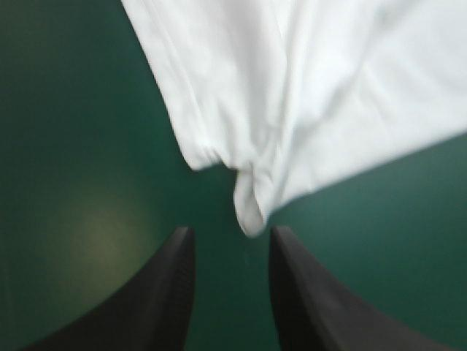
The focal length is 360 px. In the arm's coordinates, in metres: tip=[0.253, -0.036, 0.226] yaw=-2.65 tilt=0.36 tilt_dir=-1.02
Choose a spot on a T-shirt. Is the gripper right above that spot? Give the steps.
T-shirt: pixel (314, 95)
Going straight down, the gripper lands at: (237, 199)
Offset right in the picture ≈ 0.056 m
Offset up in the picture ≈ 0.072 m
Picture right, in the arm's axes = (cos(yaw), sin(yaw)) = (cos(-2.65), sin(-2.65)) = (-0.882, -0.472)
Picture up, in the arm's axes = (-sin(yaw), cos(yaw)) = (0.472, -0.882)
Move = offset right × picture right + offset up × picture up = 0.056 × (-0.882, -0.472) + 0.072 × (0.472, -0.882) = (-0.015, -0.090) m
Goal = tip + move = (0.253, -0.036) + (-0.015, -0.090) = (0.238, -0.126) m
Distance to move = √((-0.015)² + (-0.090)²) = 0.091 m
Lined up (within 0.02 m)? 0.091 ≥ 0.02, so no
